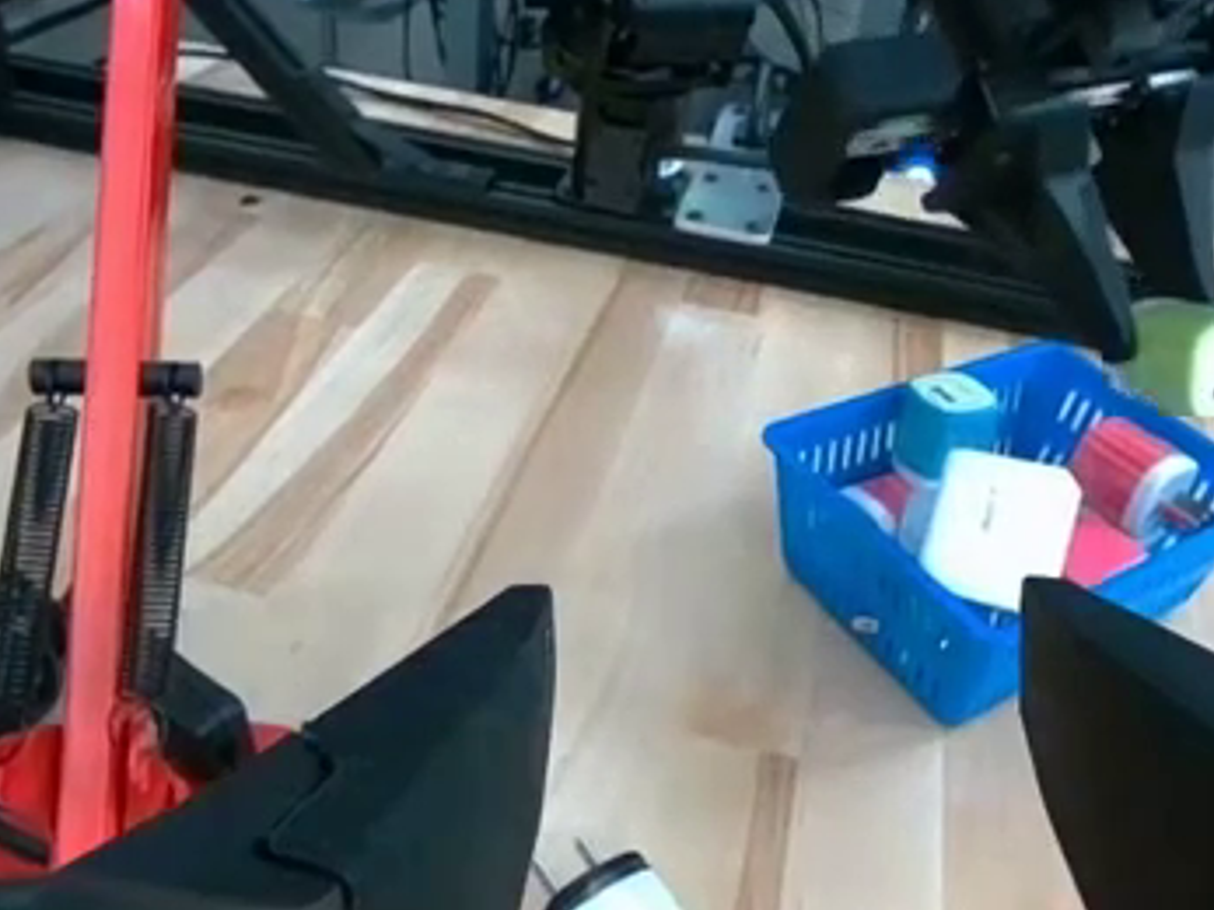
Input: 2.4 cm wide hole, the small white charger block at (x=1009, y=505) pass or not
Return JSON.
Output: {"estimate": false}
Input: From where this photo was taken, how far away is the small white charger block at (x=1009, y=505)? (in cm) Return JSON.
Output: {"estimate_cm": 34.5}
